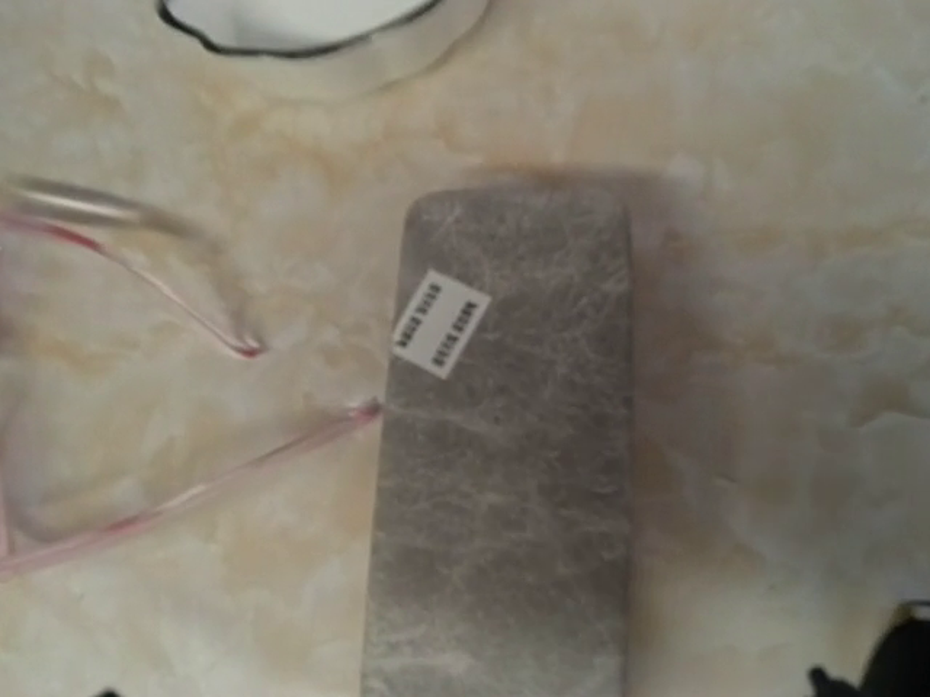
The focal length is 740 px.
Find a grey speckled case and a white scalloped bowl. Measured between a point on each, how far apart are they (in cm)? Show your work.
Grey speckled case: pixel (499, 577), depth ≈ 17.7 cm
White scalloped bowl: pixel (334, 71), depth ≈ 24.3 cm
Offset across the image ≈ 15.9 cm
Depth offset = 24.3 - 17.7 = 6.6 cm
Straight-line distance = √(offset across the image² + depth offset²) = √(15.9² + 6.6²) = 17.2 cm
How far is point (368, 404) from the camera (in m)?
0.235
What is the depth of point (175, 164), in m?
0.281
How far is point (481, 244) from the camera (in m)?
0.207
